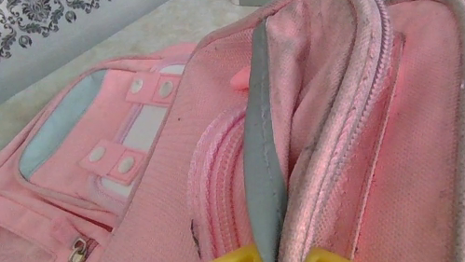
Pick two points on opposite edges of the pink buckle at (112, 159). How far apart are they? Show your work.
True size ~ 2.8 cm
Edge pixels: (106, 176), (118, 144)
Size in the image = sqrt((118 - 106)**2 + (176 - 144)**2) = 34 px
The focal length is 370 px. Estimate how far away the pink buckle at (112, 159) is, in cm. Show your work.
Depth = focal length * true size / size in the image = 370 * 2.8 / 34 = 30.5 cm
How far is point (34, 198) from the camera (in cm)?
29.6
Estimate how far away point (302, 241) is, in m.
0.08
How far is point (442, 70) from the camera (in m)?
0.11
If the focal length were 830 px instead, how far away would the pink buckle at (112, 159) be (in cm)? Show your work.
Depth = focal length * true size / size in the image = 830 * 2.8 / 34 = 68.4 cm
